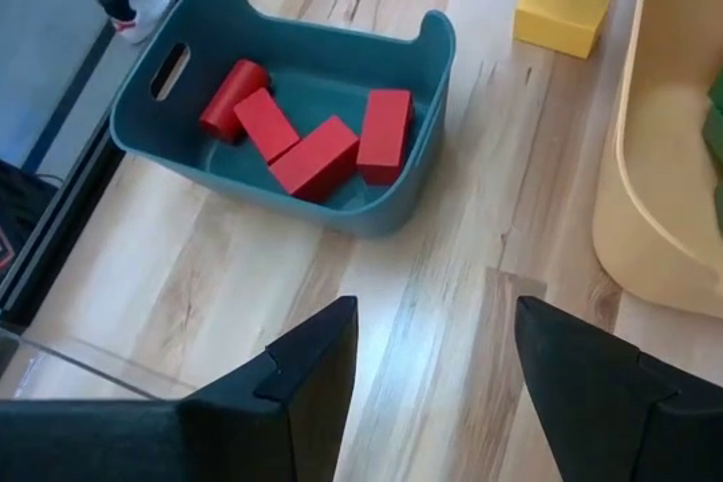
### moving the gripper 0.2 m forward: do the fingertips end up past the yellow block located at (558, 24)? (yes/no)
no

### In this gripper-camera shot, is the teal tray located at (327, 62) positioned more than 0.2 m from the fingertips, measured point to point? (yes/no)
yes

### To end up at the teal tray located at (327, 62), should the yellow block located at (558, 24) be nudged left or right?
left

